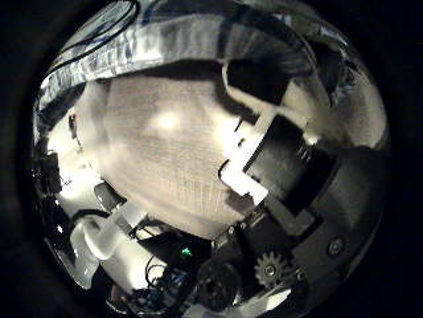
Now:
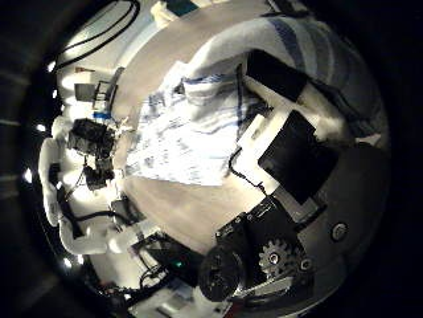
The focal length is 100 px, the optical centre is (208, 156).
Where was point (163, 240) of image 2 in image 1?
[158, 222]
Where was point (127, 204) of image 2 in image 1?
[112, 186]
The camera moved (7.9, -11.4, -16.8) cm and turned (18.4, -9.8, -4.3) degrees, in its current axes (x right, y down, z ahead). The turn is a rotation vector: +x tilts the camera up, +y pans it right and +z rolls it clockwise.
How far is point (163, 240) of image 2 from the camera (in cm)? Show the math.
Match in image 1: (158, 222)
Lens distortion: too large to triangulate
Depth by eye ≈ 48.6 cm
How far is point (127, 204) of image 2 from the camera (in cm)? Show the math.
Match in image 1: (112, 186)
Lens distortion: too large to triangulate
Depth by eye ≈ 137.6 cm
